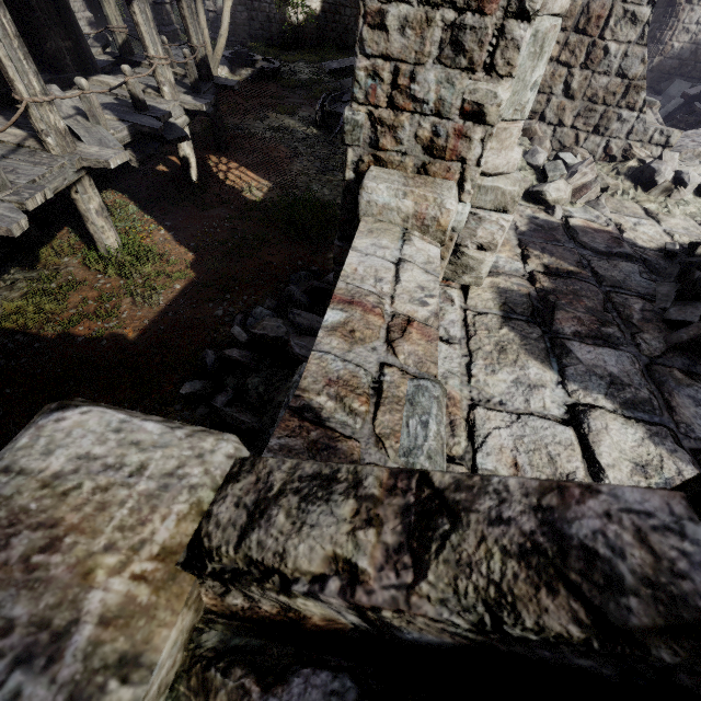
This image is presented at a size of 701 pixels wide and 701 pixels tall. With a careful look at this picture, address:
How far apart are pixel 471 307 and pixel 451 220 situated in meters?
1.22

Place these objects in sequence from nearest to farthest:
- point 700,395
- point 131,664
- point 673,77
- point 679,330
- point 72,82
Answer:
point 131,664 < point 700,395 < point 679,330 < point 72,82 < point 673,77

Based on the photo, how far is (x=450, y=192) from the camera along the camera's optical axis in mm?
3203

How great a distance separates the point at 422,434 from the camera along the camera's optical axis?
5.92 feet

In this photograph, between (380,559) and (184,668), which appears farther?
(184,668)

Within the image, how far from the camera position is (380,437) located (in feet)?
5.71

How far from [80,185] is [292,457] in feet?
23.5

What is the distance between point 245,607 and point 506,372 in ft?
10.8

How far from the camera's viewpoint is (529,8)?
2506 millimetres

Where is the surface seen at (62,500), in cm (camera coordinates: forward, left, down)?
(58, 47, 25)

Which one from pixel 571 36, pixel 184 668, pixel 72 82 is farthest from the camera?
pixel 72 82

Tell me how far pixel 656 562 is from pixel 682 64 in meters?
21.2

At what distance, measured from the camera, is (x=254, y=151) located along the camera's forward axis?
38.8 ft

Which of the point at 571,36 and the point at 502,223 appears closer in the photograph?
the point at 502,223

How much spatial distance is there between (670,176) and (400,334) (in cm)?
832

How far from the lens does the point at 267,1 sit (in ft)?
77.1

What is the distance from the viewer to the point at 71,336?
5.85 meters

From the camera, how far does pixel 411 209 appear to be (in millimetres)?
3127

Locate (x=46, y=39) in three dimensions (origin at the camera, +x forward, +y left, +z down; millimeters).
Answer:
(7652, 6636, -6779)

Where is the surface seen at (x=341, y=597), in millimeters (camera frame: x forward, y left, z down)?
(464, 12, 327)

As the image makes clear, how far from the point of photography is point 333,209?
9.40m

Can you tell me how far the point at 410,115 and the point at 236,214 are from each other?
6958mm

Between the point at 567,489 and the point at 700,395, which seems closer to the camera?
the point at 567,489
